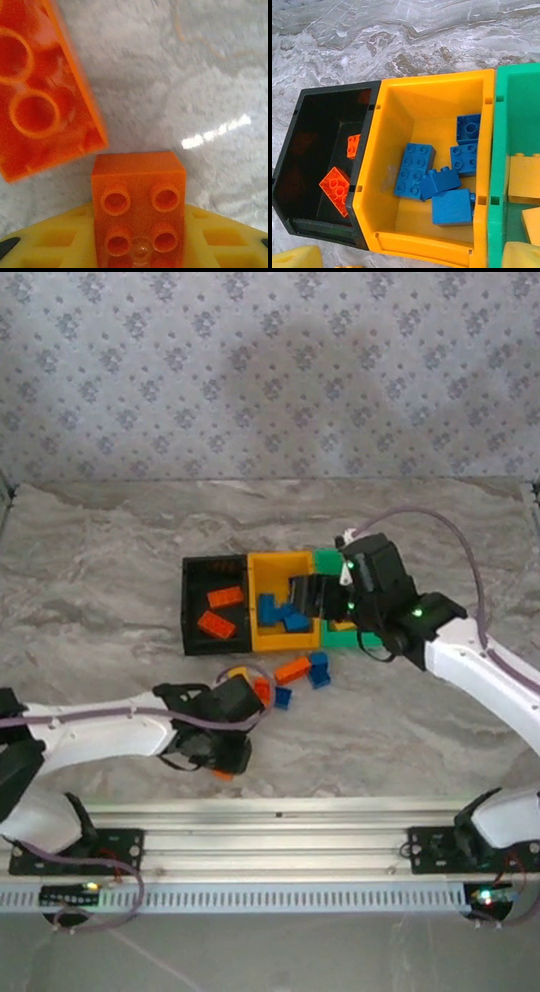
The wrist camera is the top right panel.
L/R of the black bin at (286, 178) w.r.t. gripper	Left.
remaining gripper advance to the yellow bin at (395, 119)	21 cm.
jaw tips to the black bin at (286, 178) forward along the gripper's pointing direction	20 cm.
left or right from the jaws to the yellow bin at (395, 119)	Left.
